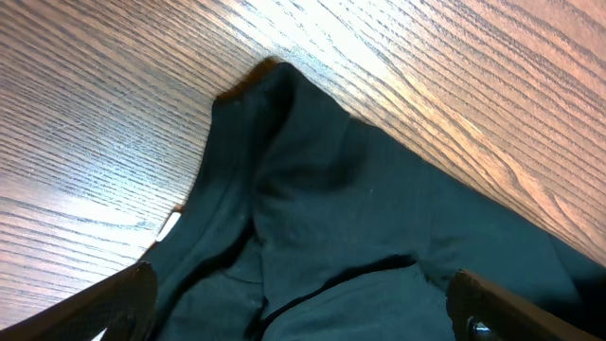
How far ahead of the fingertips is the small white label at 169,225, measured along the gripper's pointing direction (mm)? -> around 93 millimeters
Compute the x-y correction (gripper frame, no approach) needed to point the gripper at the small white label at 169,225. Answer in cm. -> 8.8 centimeters to the left, 4.8 centimeters down
